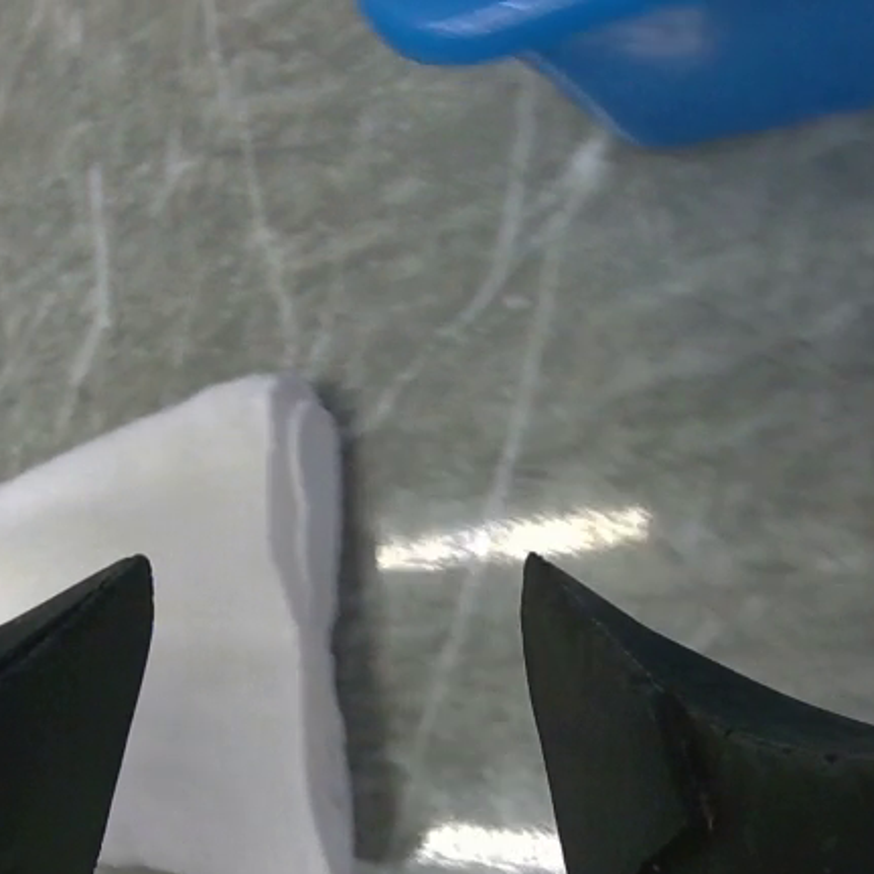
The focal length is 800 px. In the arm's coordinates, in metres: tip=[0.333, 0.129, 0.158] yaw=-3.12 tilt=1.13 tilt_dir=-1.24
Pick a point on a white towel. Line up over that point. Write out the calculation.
White towel: at (220, 485)
Where the gripper would land: (592, 594)
Offset right in the picture ≈ -0.140 m
Offset up in the picture ≈ 0.046 m
Picture right, in the arm's axes = (cos(yaw), sin(yaw)) = (cos(-3.12), sin(-3.12)) = (-1.000, -0.022)
Picture up, in the arm's axes = (-sin(yaw), cos(yaw)) = (0.022, -1.000)
Move = offset right × picture right + offset up × picture up = -0.140 × (-1.000, -0.022) + 0.046 × (0.022, -1.000) = (0.141, -0.043) m
Goal = tip + move = (0.333, 0.129) + (0.141, -0.043) = (0.474, 0.086) m
Distance to move = √(0.141² + (-0.043)²) = 0.147 m
Lined up already (within 0.02 m)? 0.147 ≥ 0.02, so no
